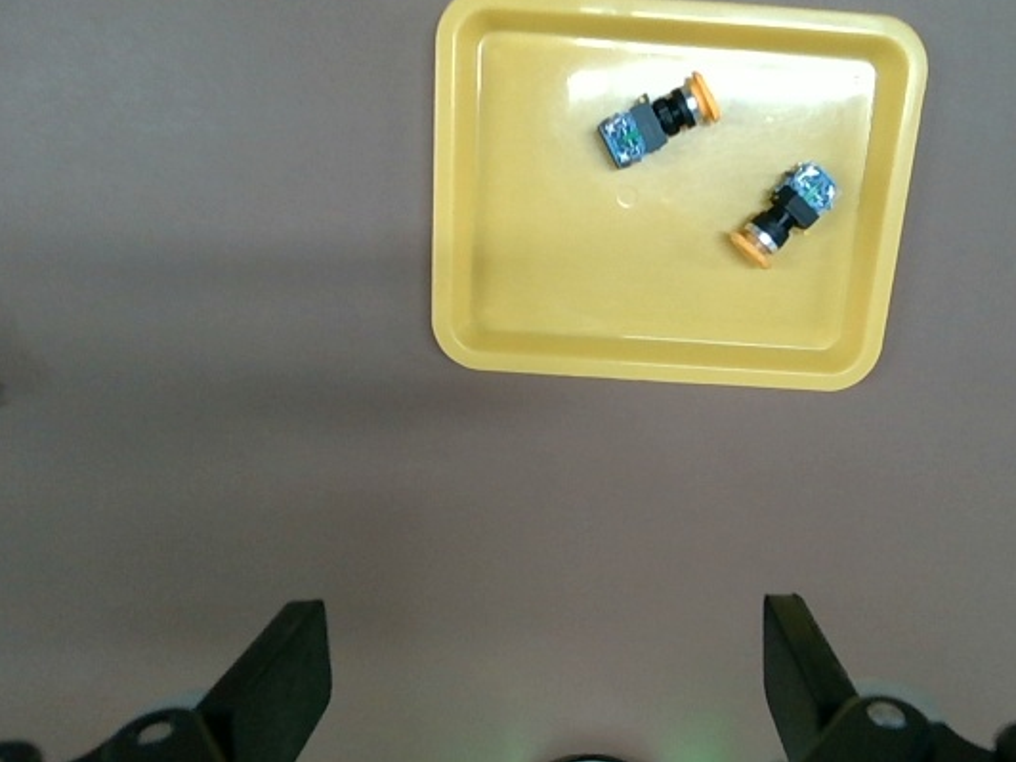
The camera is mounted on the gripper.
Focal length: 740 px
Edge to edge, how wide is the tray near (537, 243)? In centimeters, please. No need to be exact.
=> Somewhere near 33 cm.
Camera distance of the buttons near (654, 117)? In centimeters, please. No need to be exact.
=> 51 cm from the camera.
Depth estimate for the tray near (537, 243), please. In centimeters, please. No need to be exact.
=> 55 cm.
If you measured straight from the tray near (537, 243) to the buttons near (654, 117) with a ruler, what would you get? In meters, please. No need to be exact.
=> Close to 0.13 m.
